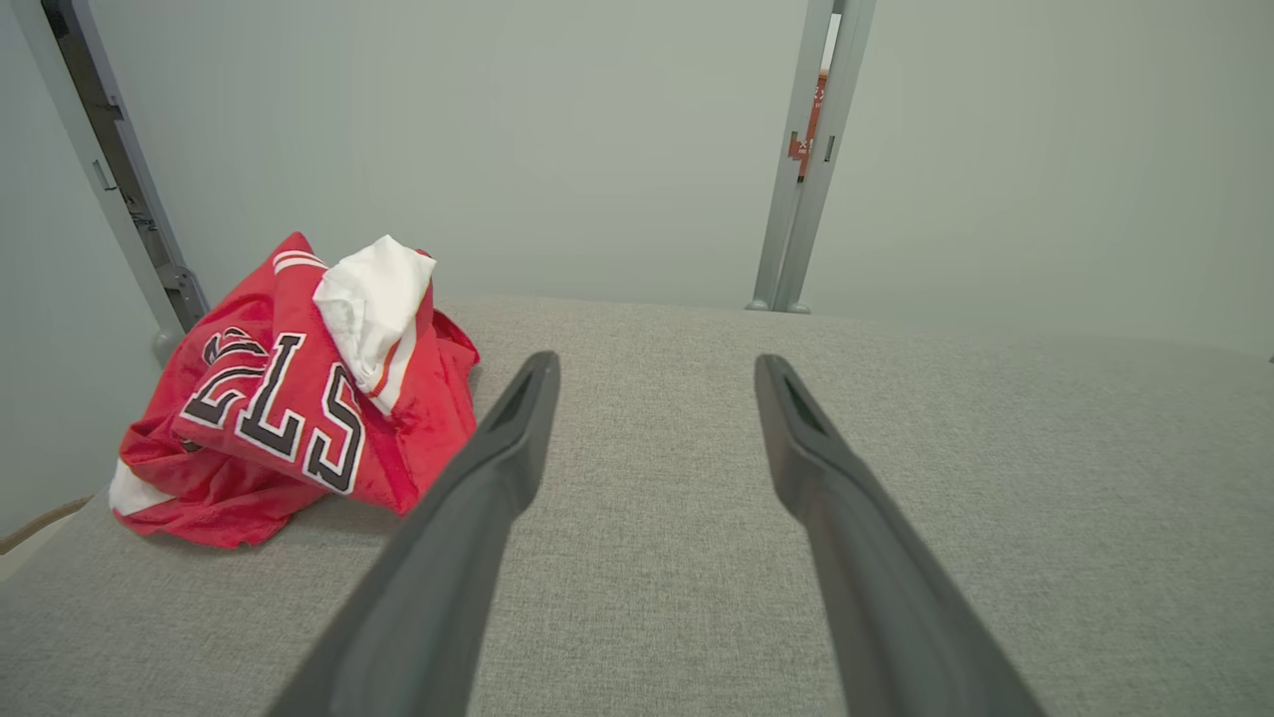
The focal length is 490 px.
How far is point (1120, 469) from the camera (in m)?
0.306
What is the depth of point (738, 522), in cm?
26.0
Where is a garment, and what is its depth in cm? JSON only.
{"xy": [312, 404], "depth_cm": 22.1}
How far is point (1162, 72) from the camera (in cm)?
58.6
